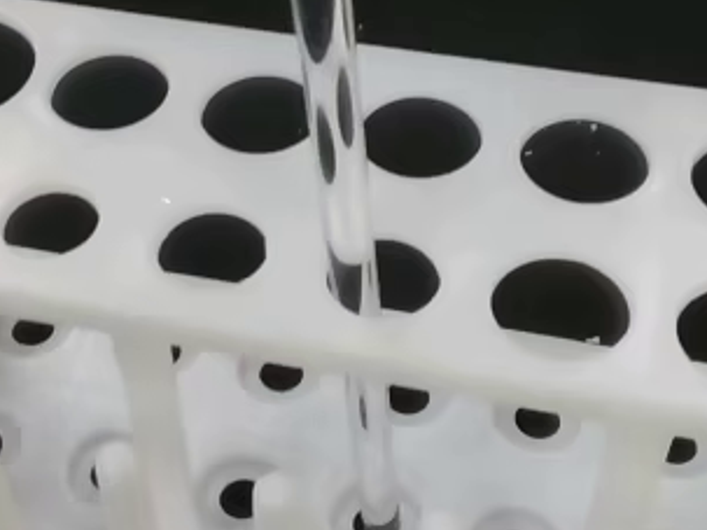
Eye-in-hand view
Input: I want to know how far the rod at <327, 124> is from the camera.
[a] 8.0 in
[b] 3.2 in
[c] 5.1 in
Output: a
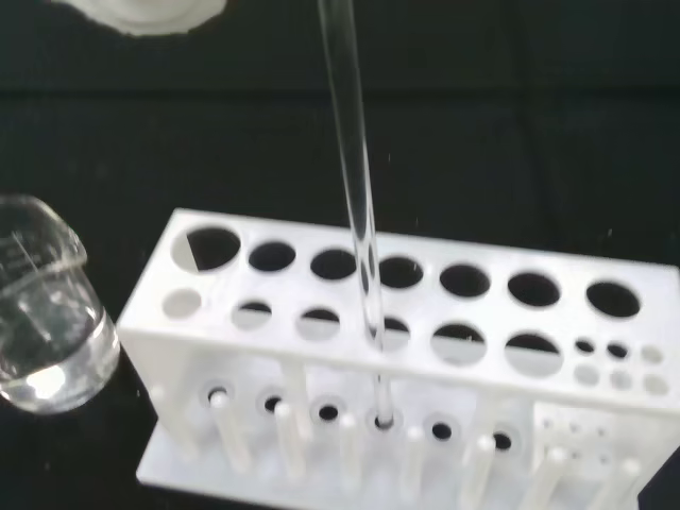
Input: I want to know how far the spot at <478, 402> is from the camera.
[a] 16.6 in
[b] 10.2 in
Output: b
